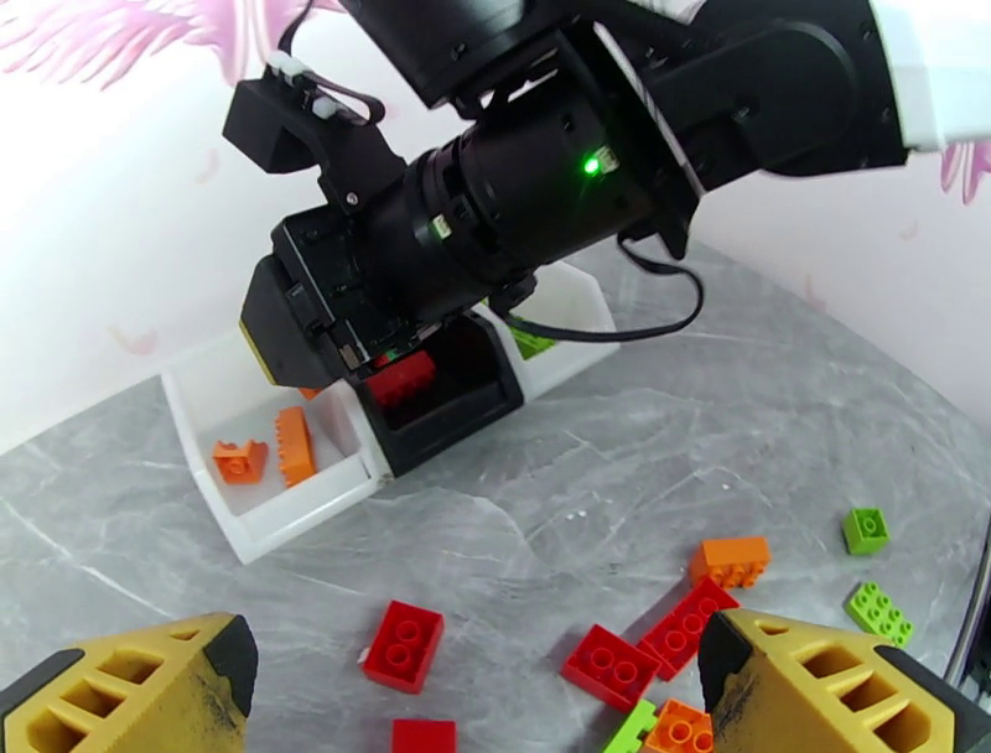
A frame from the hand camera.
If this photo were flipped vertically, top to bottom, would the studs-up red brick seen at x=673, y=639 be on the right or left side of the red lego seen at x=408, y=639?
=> Right.
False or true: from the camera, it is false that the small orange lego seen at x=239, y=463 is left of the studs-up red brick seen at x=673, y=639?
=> False.
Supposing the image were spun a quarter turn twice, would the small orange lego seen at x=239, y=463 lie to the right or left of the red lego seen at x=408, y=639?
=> Right.
